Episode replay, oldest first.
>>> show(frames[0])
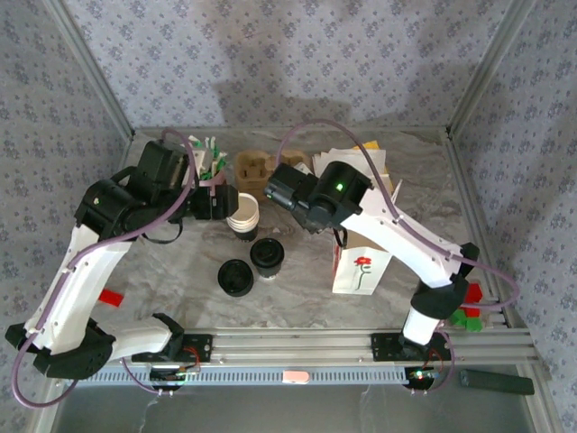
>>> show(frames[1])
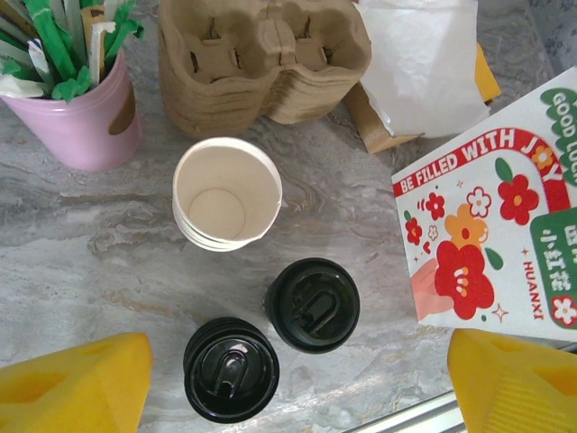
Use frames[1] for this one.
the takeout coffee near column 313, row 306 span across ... 9 centimetres
